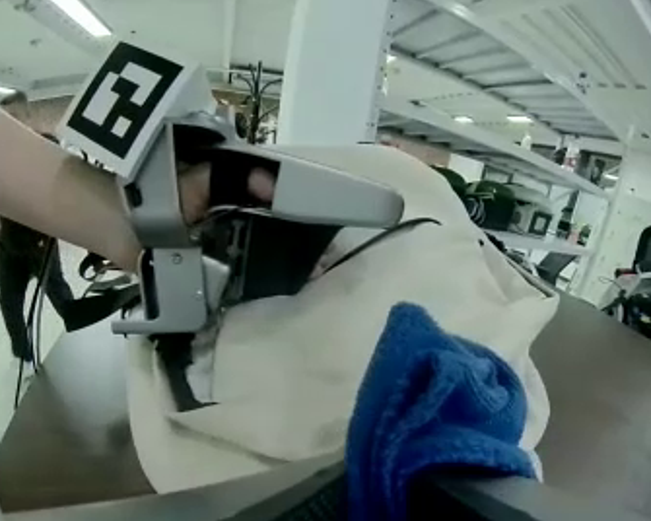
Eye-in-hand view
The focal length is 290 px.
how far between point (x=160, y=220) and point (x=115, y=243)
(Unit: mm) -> 59mm.
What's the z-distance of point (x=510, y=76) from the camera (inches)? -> 49.7in.
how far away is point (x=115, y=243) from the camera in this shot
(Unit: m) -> 0.168m.
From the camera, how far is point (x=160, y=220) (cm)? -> 13.6cm.
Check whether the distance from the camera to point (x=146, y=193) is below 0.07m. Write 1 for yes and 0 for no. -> 0
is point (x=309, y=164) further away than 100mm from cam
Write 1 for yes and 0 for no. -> 1
